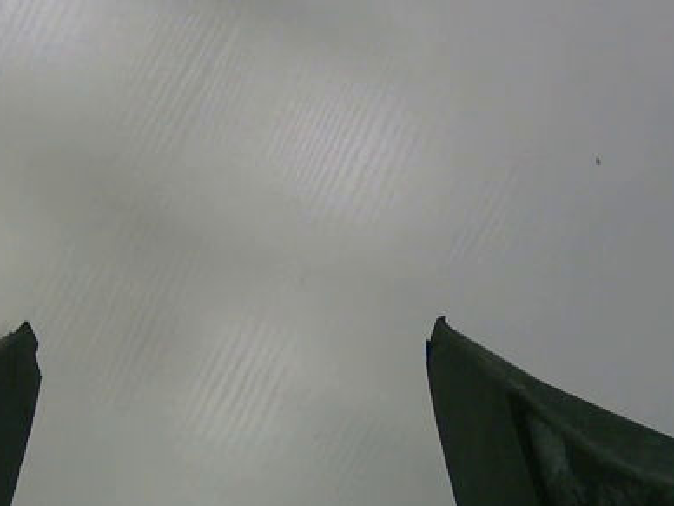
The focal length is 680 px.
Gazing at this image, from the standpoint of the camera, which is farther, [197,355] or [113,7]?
[197,355]

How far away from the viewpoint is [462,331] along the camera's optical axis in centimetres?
36.2

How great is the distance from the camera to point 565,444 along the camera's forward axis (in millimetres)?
86

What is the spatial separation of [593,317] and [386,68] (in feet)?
0.56

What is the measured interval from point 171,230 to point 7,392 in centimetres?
20.6

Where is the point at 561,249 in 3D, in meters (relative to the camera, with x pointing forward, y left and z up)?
(0.366, -0.115, 0.002)

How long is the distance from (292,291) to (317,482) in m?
0.10

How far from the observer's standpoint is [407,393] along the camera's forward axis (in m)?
0.36

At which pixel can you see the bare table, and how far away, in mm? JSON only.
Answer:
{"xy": [230, 357], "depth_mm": 340}

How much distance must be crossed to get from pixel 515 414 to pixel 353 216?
24.5cm

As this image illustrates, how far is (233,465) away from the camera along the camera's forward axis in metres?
0.35

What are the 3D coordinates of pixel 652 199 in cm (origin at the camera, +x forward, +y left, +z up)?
(37.2, -16.2, 2.8)

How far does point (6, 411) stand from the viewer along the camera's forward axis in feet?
0.40

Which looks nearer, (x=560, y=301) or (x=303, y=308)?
(x=303, y=308)

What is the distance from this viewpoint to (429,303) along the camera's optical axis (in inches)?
14.03

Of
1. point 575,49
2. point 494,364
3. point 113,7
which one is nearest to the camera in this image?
point 494,364

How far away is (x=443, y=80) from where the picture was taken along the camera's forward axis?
0.34 meters

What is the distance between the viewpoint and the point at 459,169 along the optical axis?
349 mm
